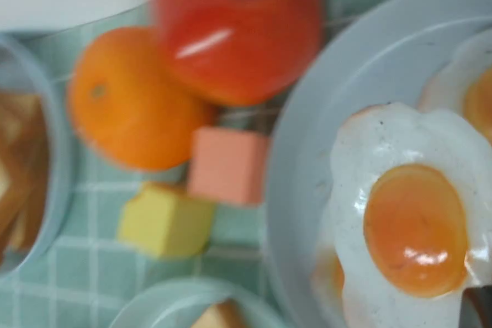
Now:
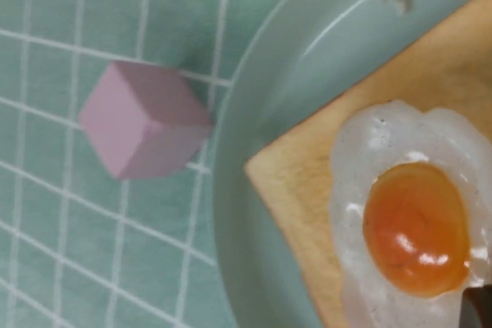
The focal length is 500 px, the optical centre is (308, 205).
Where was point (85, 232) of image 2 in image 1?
out of view
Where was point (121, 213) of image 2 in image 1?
out of view
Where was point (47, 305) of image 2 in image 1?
out of view
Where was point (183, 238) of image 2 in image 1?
out of view
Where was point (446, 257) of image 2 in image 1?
moved
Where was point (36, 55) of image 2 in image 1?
out of view
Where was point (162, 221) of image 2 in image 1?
out of view
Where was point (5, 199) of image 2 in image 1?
out of view
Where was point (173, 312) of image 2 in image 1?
out of view
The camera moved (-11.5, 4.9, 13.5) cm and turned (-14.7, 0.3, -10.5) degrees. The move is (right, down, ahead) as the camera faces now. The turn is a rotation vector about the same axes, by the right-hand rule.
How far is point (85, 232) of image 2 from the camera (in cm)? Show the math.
Match in image 1: out of view, so can't triangulate
Depth by eye ≈ 30.6 cm
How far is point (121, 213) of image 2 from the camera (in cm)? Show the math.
Match in image 1: out of view, so can't triangulate
Depth by eye ≈ 28.4 cm
